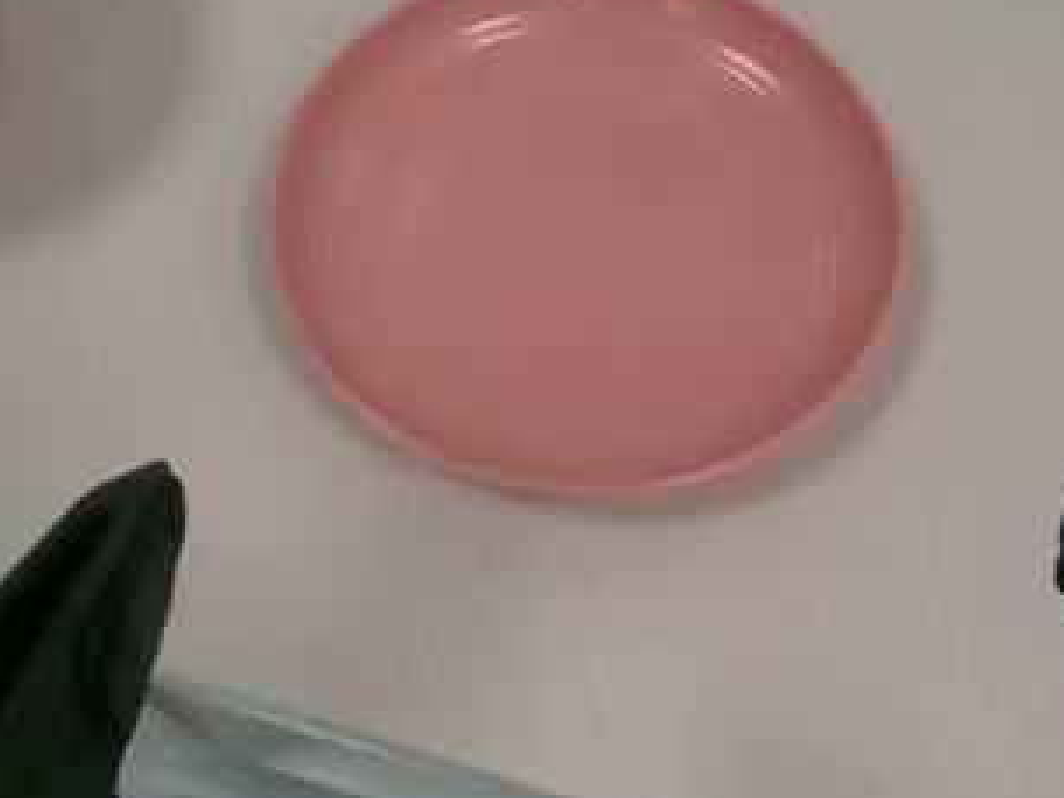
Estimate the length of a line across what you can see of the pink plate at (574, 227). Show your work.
Actual size ≈ 16.9 cm
Edge pixels: (274, 227), (904, 227)
Size in the image = 904 − 274 = 630 px
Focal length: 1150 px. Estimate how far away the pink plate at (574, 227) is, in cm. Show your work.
Depth = focal length × actual size ÷ size in the image = 1150 × 16.9 ÷ 630 = 30.8 cm
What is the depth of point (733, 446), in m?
0.30
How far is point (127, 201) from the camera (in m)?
0.33
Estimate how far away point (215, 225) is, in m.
0.33
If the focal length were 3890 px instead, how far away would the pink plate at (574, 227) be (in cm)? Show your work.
Depth = focal length × actual size ÷ size in the image = 3890 × 16.9 ÷ 630 = 104.4 cm
